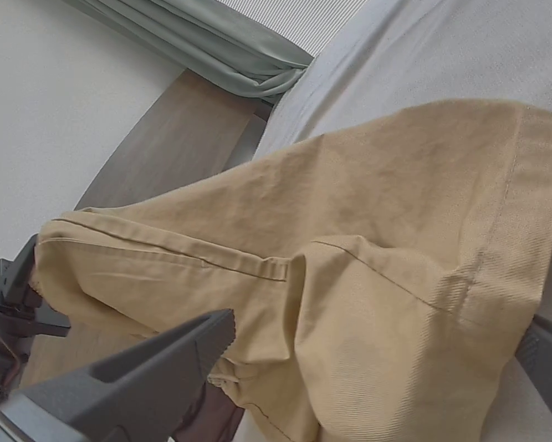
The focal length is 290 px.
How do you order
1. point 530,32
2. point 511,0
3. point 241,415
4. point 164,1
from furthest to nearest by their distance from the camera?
point 164,1 → point 241,415 → point 511,0 → point 530,32

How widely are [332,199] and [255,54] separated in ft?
3.853

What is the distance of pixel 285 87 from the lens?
1193 millimetres

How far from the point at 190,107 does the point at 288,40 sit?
1.700 feet

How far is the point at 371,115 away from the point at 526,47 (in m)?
0.205

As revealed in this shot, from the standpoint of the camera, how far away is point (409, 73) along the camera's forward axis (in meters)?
0.273

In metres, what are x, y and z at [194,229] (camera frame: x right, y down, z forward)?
(-0.067, 0.008, 0.247)

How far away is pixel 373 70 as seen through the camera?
38.3 cm

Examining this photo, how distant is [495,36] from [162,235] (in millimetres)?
316

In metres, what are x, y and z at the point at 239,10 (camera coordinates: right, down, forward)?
(-0.223, -0.931, 1.132)

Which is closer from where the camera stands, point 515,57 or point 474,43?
point 515,57

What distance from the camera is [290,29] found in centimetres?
115.2

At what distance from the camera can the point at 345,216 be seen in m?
0.197

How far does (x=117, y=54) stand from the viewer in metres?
1.193

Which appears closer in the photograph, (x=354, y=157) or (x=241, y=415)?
(x=354, y=157)

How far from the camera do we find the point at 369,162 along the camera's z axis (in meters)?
0.184

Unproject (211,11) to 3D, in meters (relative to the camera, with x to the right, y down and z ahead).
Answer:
(-0.323, -0.843, 1.043)

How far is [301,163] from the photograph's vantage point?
0.768 ft

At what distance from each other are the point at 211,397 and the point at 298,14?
4.408 feet

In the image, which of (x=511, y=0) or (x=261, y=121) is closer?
(x=511, y=0)

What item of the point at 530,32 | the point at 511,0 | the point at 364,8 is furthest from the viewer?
the point at 364,8

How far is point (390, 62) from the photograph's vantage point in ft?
1.108

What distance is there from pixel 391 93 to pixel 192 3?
115.9cm
